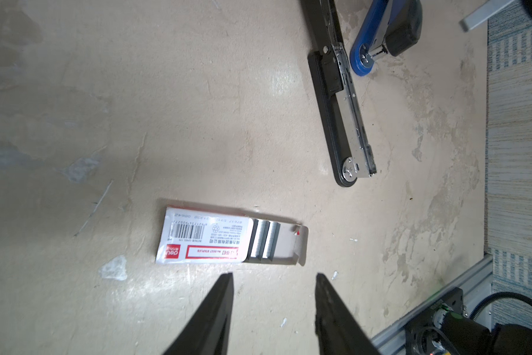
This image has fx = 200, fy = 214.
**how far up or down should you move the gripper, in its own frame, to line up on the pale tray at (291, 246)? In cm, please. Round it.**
down 7 centimetres

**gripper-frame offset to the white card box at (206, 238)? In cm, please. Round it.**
left 5 centimetres, then down 3 centimetres, then forward 6 centimetres

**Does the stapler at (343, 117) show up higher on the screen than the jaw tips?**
yes

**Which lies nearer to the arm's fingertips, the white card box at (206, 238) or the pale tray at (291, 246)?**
the white card box

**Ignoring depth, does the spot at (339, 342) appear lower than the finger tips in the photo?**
yes

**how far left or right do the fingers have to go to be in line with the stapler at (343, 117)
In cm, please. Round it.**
right 8 centimetres

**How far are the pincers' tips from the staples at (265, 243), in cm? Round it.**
~10 centimetres

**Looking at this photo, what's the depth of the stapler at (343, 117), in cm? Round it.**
~22 centimetres

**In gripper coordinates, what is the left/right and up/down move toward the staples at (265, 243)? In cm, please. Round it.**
left 1 centimetre, then down 6 centimetres

